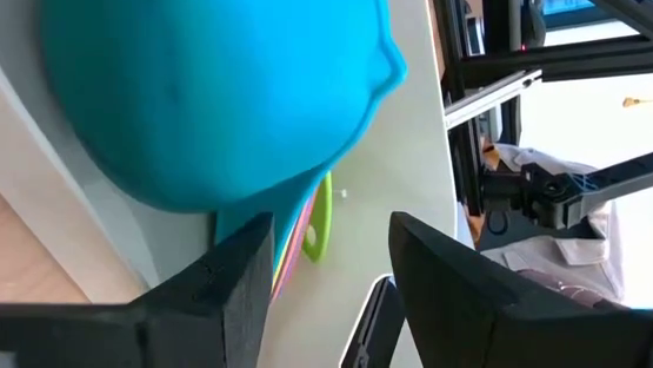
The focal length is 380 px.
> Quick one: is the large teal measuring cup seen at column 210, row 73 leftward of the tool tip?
Yes
